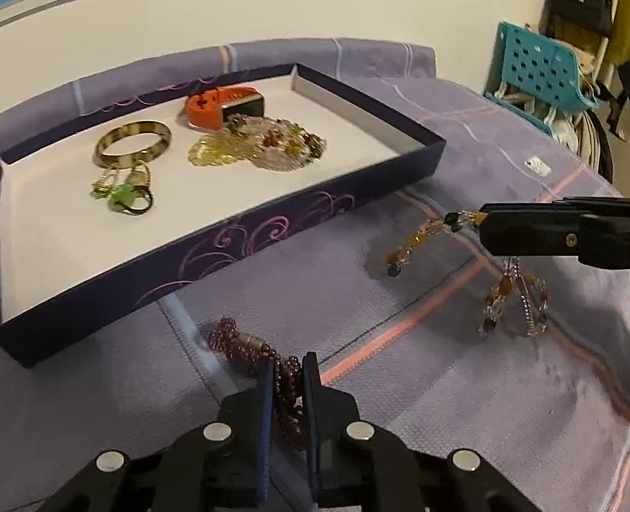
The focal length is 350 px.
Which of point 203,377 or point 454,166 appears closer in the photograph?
point 203,377

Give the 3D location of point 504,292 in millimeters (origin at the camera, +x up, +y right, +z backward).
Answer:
(-15, 86, -138)

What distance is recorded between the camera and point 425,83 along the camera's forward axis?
446mm

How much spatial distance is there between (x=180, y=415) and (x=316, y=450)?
6.7 centimetres

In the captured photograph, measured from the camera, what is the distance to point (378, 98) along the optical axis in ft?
1.19

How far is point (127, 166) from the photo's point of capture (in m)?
0.21

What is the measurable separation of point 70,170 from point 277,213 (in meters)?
0.18

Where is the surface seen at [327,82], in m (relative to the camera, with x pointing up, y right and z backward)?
(0.169, 0.015, -0.304)

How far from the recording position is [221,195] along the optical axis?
20.4 cm

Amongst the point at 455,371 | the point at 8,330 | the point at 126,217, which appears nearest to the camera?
the point at 8,330

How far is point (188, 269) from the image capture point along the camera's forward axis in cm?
14.9

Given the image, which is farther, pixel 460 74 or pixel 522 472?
pixel 460 74

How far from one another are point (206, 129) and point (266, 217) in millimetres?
143

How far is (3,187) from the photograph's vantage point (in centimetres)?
17.2

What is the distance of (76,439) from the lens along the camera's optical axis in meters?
0.10

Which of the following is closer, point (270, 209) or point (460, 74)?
point (270, 209)

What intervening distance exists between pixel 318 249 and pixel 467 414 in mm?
112

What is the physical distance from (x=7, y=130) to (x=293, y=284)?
12.44 inches

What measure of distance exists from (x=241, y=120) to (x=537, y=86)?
2.731ft

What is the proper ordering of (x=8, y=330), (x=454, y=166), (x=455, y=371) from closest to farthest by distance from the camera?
(x=8, y=330) → (x=455, y=371) → (x=454, y=166)

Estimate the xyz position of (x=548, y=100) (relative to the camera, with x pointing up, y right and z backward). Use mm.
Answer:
(400, 597, -657)

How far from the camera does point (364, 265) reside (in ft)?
0.59

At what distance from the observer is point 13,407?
95mm
